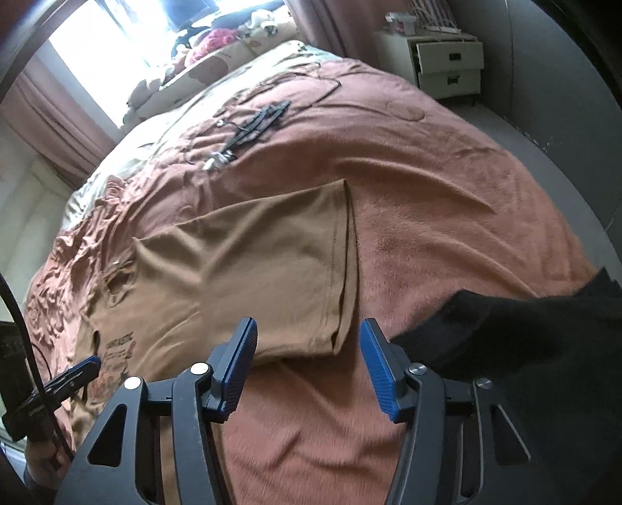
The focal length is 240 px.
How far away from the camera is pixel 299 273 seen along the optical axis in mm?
219

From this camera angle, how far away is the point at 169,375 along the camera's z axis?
0.715 ft

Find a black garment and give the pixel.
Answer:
(525, 342)

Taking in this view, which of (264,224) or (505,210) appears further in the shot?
(264,224)

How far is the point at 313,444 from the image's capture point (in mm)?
141

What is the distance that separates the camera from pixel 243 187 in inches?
12.20

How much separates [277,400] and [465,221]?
0.217 meters

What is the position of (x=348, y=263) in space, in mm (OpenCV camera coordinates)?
(35, 3, 202)

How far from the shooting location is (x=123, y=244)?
40.8cm

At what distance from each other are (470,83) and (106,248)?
1466 mm

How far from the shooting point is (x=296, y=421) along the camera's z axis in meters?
0.154

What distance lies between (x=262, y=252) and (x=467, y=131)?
0.314 meters

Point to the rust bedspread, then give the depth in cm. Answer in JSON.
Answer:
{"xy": [447, 186], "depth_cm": 19.9}

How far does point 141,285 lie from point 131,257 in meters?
0.096

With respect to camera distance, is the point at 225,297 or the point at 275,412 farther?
the point at 225,297

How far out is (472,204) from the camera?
0.186 m

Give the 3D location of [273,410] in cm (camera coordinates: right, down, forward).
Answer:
(-2.7, 11.8, 16.4)

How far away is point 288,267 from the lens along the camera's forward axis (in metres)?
0.227
